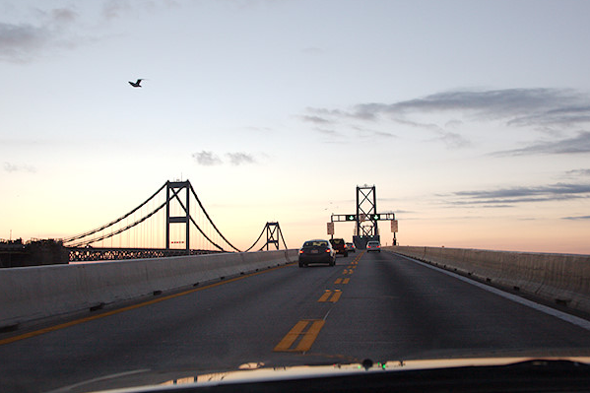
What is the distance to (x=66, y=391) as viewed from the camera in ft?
8.95

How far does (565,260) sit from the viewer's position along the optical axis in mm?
12902

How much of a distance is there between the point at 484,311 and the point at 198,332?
5.06 meters

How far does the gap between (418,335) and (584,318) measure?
127 inches

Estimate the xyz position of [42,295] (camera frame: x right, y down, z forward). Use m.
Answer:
(-4.10, 1.62, 10.87)

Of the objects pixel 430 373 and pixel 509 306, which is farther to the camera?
pixel 509 306

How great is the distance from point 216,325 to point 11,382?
4280 millimetres

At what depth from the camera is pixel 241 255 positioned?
30081mm

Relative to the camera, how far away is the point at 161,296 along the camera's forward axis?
15.1 m

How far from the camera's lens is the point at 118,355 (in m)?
7.16

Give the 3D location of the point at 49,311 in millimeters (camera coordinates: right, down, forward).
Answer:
(-3971, 1867, 10834)

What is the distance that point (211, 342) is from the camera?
8072 millimetres

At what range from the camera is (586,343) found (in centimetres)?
766

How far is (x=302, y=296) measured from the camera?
48.8 feet

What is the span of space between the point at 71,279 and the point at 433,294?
8032 mm

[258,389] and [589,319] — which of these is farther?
[589,319]

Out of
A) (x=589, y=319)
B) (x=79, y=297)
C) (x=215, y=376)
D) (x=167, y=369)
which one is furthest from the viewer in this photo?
(x=79, y=297)

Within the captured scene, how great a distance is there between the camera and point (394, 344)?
7723 millimetres

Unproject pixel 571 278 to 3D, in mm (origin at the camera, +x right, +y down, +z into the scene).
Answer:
(5157, 1525, 12394)

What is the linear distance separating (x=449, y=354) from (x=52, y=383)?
3.63 meters

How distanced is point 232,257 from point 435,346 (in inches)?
815

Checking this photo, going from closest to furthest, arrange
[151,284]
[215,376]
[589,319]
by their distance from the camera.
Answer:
[215,376]
[589,319]
[151,284]

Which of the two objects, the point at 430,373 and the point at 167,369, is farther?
the point at 167,369
